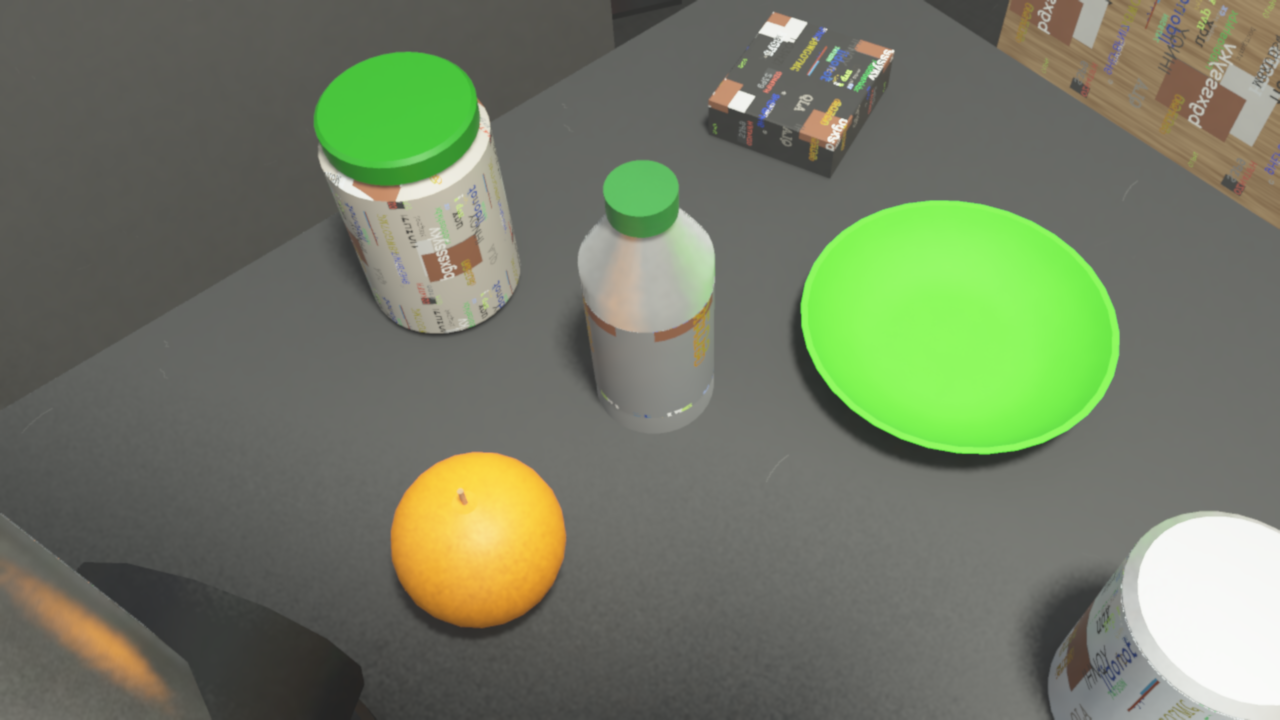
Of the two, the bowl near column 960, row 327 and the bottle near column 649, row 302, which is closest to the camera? The bottle.
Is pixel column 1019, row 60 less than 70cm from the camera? Nope.
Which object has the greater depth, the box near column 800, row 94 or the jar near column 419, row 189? The box.
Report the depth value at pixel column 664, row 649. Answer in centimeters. 49.2cm.
